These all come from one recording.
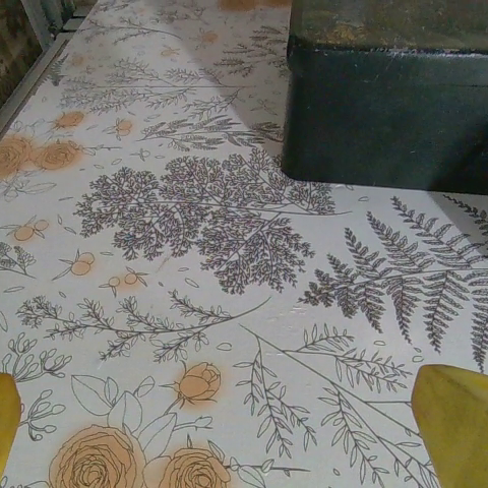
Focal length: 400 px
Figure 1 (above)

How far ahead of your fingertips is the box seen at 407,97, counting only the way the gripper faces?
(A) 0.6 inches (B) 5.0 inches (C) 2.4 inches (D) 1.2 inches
(B)
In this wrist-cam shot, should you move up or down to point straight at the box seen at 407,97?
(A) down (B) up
(B)
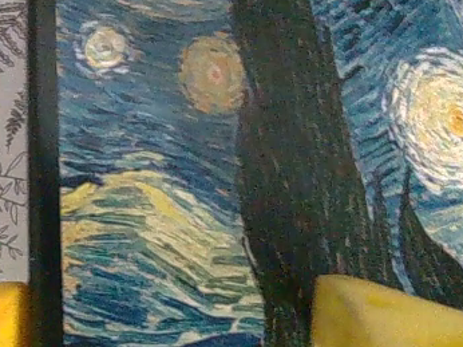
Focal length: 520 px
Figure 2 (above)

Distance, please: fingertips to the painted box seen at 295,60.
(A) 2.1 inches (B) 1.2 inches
(A)
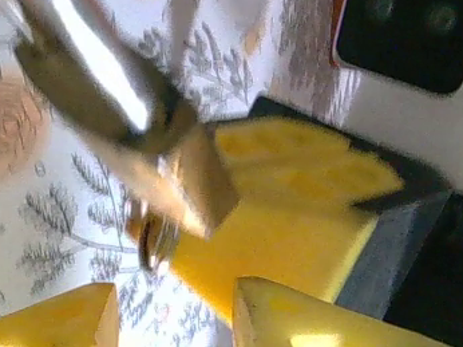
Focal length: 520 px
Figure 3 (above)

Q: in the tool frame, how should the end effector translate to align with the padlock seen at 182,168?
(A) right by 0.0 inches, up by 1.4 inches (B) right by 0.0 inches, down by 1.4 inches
(A)
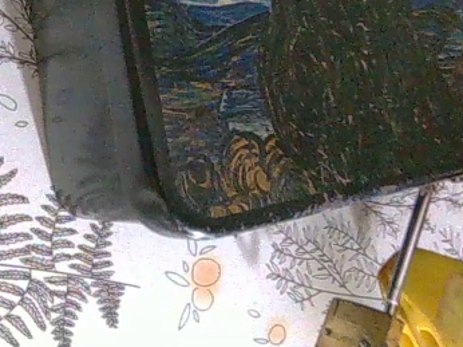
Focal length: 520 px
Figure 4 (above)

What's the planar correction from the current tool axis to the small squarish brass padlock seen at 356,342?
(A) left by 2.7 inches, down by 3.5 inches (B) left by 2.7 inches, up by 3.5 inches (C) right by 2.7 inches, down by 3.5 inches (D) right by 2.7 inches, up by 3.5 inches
(C)
